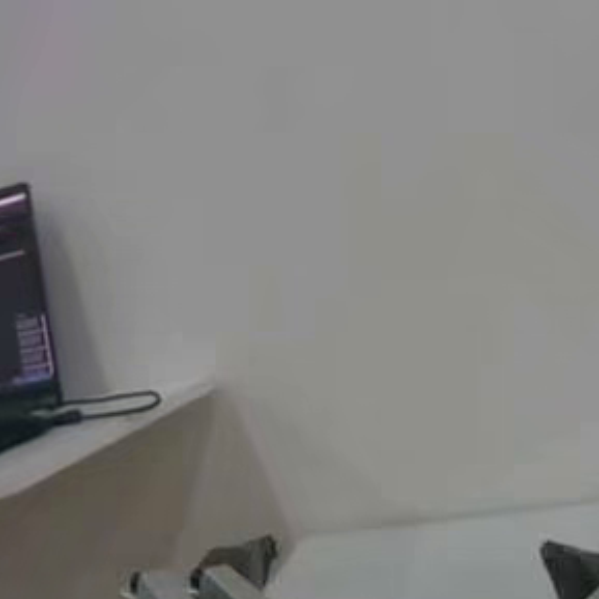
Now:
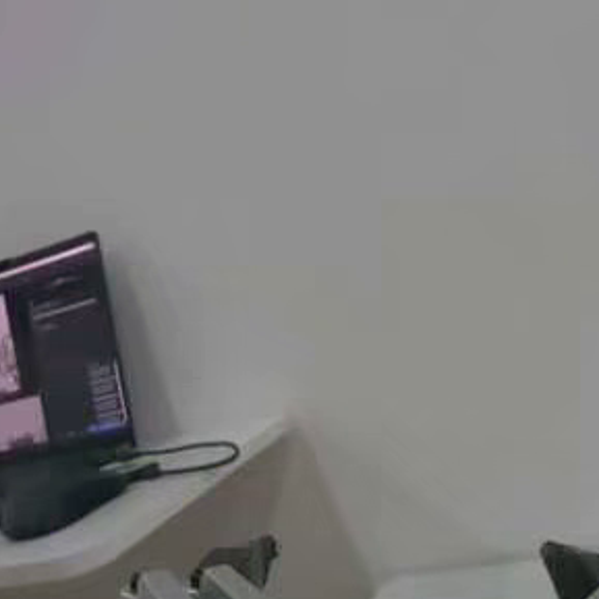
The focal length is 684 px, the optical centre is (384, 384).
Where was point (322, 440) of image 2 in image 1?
[248, 399]
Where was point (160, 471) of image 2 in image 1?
[81, 416]
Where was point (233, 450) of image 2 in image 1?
[155, 398]
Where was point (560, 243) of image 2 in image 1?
[482, 215]
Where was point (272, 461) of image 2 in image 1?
[197, 417]
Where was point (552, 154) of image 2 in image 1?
[477, 129]
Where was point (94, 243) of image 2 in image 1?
[25, 194]
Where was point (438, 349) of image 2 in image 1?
[363, 313]
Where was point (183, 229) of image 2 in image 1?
[117, 184]
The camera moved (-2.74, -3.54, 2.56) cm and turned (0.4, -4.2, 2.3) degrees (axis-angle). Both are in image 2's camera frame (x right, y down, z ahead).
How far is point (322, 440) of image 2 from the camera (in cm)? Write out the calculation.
Match in image 1: (248, 399)
Lens distortion: small
Without the rotation = (248, 399) rotated by (-0.4, 4.2, -2.3) degrees = (300, 408)
Disparity in y = 408 - 440 = -32 px
Pixels from centre = 408 - 384 = 24 px
Depth = (focal length * move down - pixels from centre * move ahead) / disparity = (684 * (-3.54) - 24 * 2.56) / (-32) = (-2421.36 - 61.44) / (-32) = -2482.8 / (-32) = 77.6 cm
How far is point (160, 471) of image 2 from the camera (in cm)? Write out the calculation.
Match in image 1: (81, 416)
Lens distortion: small
Without the rotation = (81, 416) rotated by (-0.4, 4.2, -2.3) degrees = (141, 431)
Disparity in y = 431 - 471 = -40 px
Pixels from centre = 431 - 384 = 47 px
Depth = (focal length * move down - pixels from centre * move ahead) / disparity = (684 * (-3.54) - 47 * 2.56) / (-40) = (-2421.36 - 120.32) / (-40) = -2541.68 / (-40) = 63.5 cm
